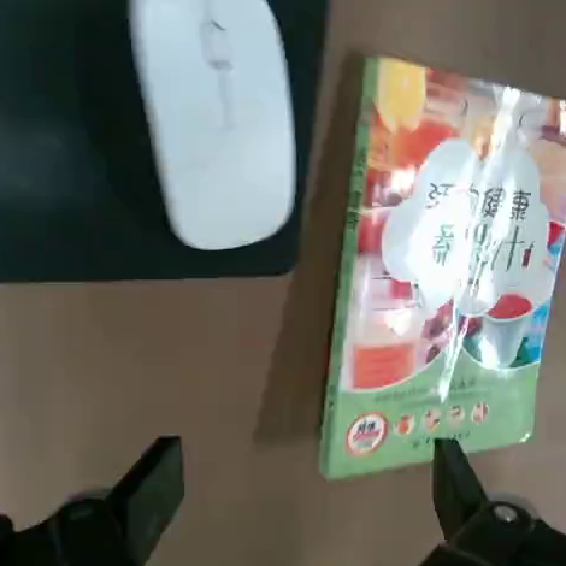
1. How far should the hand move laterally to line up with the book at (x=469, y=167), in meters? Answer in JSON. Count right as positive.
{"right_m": 0.084}
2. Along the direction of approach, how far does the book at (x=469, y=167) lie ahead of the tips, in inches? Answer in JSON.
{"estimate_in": 5.2}
